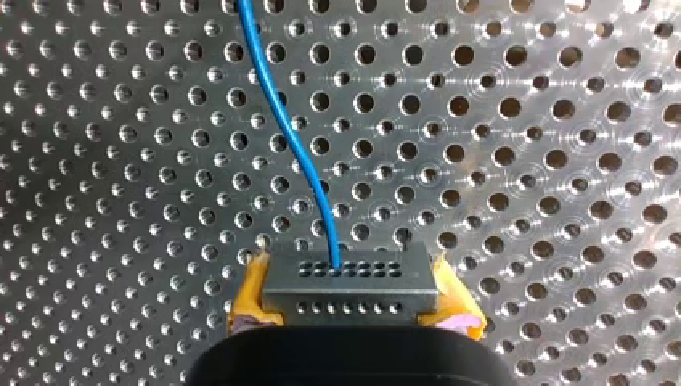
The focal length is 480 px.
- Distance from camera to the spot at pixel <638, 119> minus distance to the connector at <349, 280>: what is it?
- 7.1 cm.
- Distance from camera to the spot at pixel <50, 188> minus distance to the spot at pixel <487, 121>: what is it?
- 6.4 cm.
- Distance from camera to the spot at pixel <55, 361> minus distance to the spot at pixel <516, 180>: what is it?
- 9.8 cm.
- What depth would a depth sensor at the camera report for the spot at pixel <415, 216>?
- 22.0 cm.
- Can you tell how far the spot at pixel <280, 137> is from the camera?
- 22.7 cm.
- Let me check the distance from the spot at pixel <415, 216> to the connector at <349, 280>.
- 10.9 cm.
